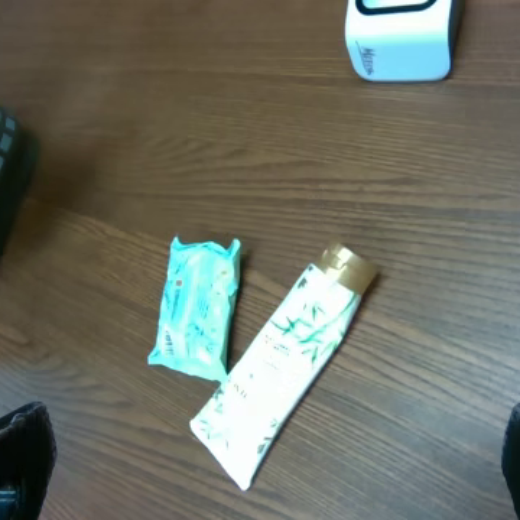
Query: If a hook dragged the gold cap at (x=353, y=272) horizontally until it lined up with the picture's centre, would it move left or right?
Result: left
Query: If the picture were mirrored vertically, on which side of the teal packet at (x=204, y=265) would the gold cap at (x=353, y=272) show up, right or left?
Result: right
